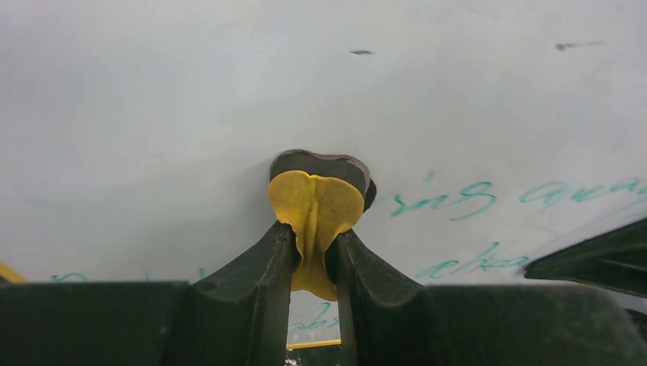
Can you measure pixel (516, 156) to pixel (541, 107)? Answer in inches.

0.9

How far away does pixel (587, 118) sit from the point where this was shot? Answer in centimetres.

12.6

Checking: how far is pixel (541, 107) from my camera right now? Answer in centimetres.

12.0

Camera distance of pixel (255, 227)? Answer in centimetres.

15.4

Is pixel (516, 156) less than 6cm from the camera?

No.

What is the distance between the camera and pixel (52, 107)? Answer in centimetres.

10.3

